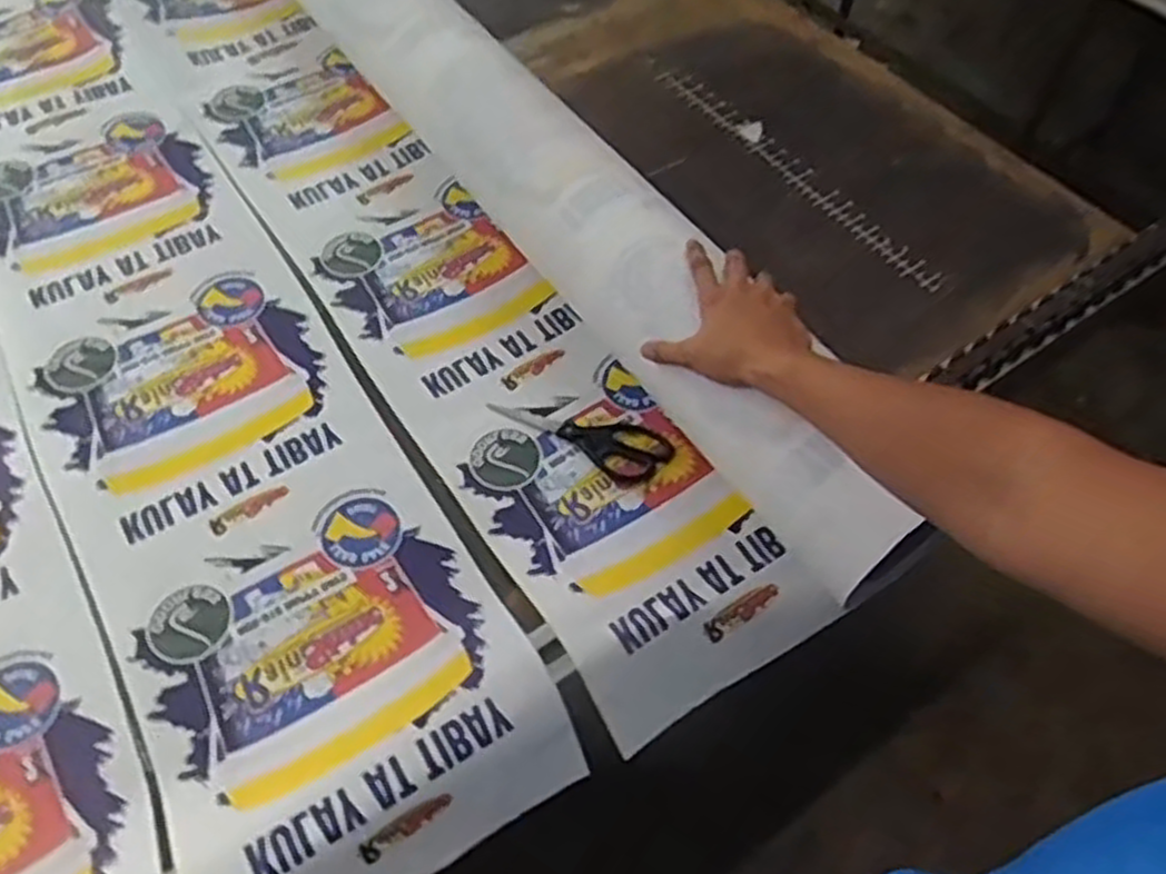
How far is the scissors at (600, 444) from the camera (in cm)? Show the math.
Edges: (494, 404), (635, 486)
Actual span across the view ≈ 17.0 cm
Span in pixels = √((635 - 494)² + (486 - 404)²) = 163 px
Focal length ≈ 870 px
Depth = focal length · actual span / span in pixels = 870 · 17.0 / 163 = 90.7 cm
